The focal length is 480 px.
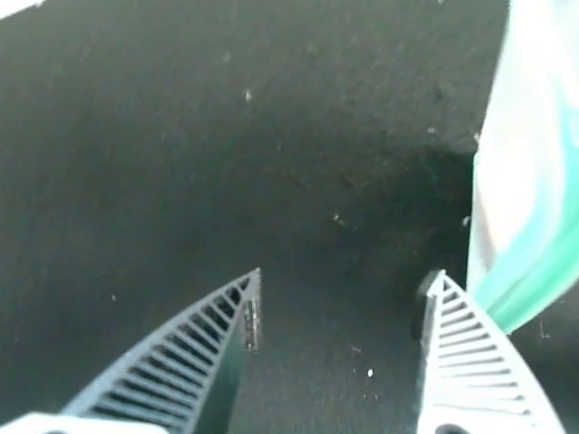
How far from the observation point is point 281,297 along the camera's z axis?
315 mm

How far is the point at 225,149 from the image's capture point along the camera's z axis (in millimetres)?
370

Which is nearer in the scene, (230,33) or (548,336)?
(548,336)

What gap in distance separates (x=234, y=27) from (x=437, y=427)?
391mm

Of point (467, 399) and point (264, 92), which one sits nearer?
point (467, 399)

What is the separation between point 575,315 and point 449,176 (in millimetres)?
109

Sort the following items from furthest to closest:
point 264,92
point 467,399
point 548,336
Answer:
1. point 264,92
2. point 548,336
3. point 467,399

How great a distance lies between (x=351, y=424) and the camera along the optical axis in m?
0.280

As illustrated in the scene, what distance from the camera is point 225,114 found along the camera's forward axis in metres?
0.382

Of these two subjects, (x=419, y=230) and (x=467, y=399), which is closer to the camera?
(x=467, y=399)

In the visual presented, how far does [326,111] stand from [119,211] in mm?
174

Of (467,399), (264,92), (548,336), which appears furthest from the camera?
(264,92)

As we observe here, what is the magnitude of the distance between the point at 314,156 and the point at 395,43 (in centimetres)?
11.1

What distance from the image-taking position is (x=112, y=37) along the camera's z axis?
436 millimetres

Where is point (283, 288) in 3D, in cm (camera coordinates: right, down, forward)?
(-0.4, 4.7, 31.6)

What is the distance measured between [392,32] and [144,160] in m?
0.217

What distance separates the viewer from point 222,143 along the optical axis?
37.2cm

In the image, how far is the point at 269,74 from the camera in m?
0.385

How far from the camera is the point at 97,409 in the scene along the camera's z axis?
3.35 inches

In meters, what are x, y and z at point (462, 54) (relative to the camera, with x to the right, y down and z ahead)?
(0.125, -0.117, 0.343)

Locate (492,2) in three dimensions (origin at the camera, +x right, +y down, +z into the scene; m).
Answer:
(0.150, -0.158, 0.351)

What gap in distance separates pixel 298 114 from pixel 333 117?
2.8 centimetres

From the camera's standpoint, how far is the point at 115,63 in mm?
426
